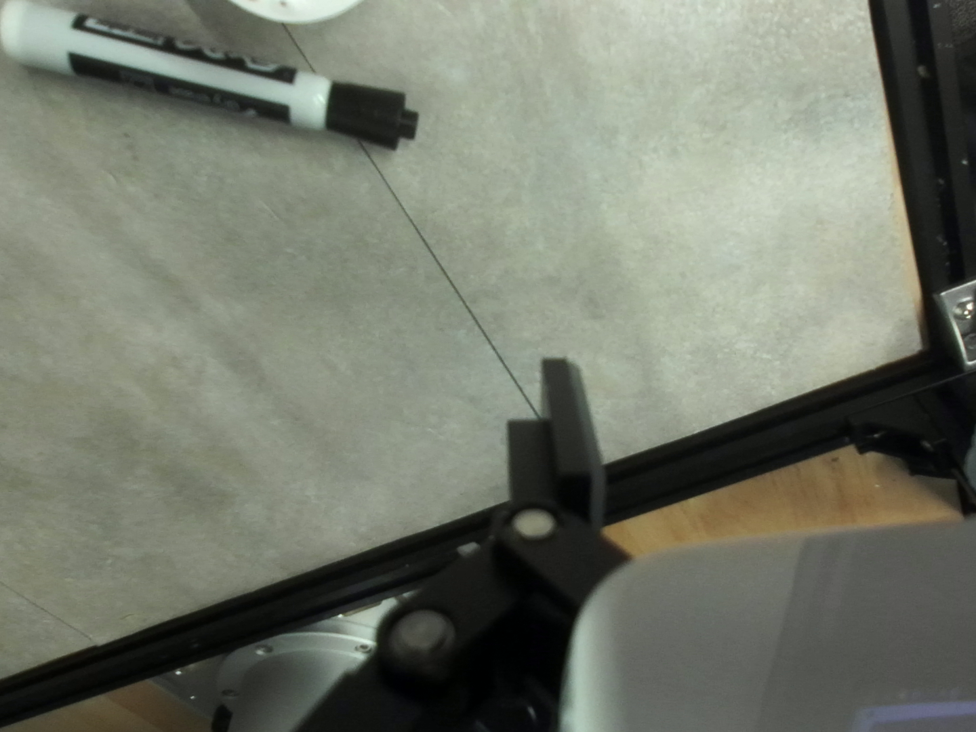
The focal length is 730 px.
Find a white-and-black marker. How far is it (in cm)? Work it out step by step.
Location: (57, 39)
Opposite edges: (200, 102), (213, 49)
Size in the image = √((213 - 200)² + (102 - 49)²) = 55 px
Physical size ≈ 1.5 cm
Depth = focal length × physical size / size in the image = 730 × 1.5 / 55 = 19.9 cm
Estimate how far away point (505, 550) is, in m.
0.103
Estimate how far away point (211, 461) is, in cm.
31.6
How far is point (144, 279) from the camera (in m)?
0.261
